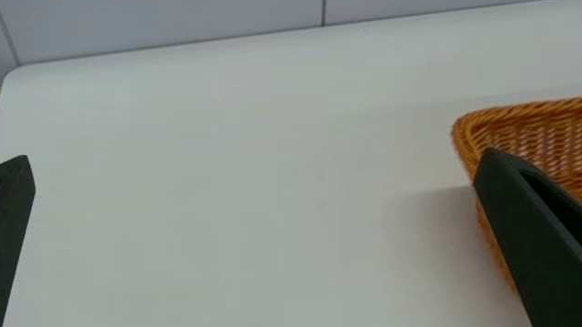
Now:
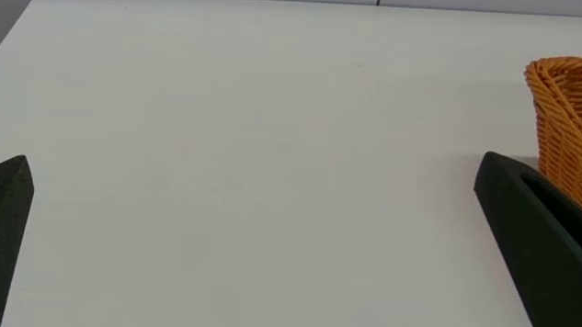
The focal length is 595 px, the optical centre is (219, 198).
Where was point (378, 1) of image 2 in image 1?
[323, 21]
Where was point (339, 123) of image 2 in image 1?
[300, 180]
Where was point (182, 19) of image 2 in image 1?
[144, 82]
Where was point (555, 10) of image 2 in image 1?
[488, 1]
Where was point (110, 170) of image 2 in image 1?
[111, 271]
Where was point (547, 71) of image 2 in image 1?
[469, 129]
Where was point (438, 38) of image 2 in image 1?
[381, 57]
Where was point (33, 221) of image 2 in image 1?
out of view
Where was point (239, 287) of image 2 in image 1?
out of view
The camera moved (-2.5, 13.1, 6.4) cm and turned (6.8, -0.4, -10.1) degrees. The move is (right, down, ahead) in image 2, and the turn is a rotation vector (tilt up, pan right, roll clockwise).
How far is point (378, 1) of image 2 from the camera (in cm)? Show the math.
Match in image 1: (323, 21)
Lens distortion: small
Without the rotation = (323, 21) rotated by (-6.8, 0.4, 10.1) degrees = (347, 116)
Parallax in y = 116 - 1 = 115 px
Pixels from centre = 116 - 198 = -82 px
Depth = (focal length * move down - pixels from centre * move ahead) / parallax = (595 * 13.1 - (-82) * 6.4) / 115 = (7794.5 - (-524.8)) / 115 = 8319.3 / 115 = 72.3 cm
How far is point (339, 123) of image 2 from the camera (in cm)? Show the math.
Match in image 1: (300, 180)
Lens distortion: small
Without the rotation = (300, 180) rotated by (-6.8, 0.4, 10.1) degrees = (300, 265)
Parallax in y = 265 - 123 = 142 px
Pixels from centre = 265 - 198 = 67 px
Depth = (focal length * move down - pixels from centre * move ahead) / parallax = (595 * 13.1 - 67 * 6.4) / 142 = (7794.5 - 428.8) / 142 = 7365.7 / 142 = 51.9 cm
